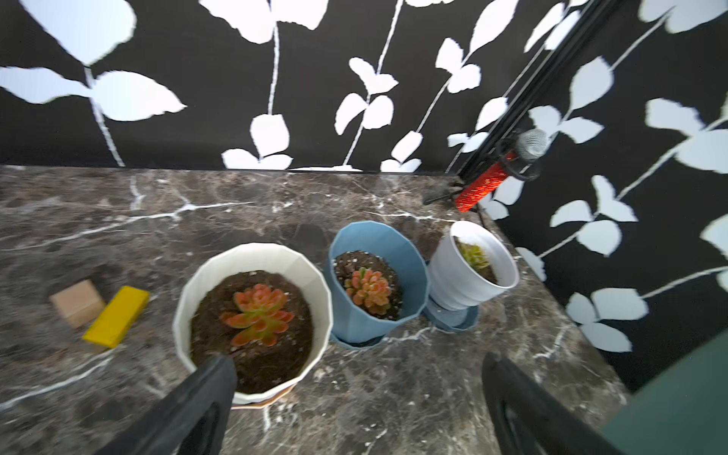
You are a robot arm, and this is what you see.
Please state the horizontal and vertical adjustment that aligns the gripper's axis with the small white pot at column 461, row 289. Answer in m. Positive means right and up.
0.168, -0.192
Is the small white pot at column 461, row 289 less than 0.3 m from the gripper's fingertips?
no
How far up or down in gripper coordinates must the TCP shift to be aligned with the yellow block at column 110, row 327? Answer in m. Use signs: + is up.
-0.134
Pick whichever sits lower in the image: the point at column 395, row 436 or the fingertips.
the point at column 395, row 436
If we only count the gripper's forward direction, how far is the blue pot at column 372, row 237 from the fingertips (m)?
0.266
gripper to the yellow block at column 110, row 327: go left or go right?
left
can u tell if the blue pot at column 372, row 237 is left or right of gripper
right
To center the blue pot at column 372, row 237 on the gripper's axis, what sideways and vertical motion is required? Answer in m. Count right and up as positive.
0.023, -0.105
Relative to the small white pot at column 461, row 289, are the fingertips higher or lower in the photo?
lower
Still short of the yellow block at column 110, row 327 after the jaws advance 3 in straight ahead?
yes
